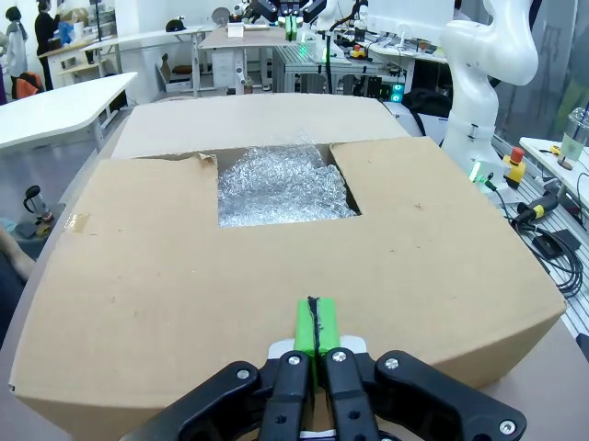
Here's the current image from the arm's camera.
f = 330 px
Operator: Say the depth of point <478, 299>. (Unit: inches) No need to be exact. Leave out the unit.
Robot: 7
Operator: Please identify which of point <129, 71> and point <219, 357> is nearest the camera.
Robot: point <219, 357>
Operator: What's the distance to point <497, 409> from the camera position? (Unit: inches) No need to be exact. Leave out the unit.
Robot: 3
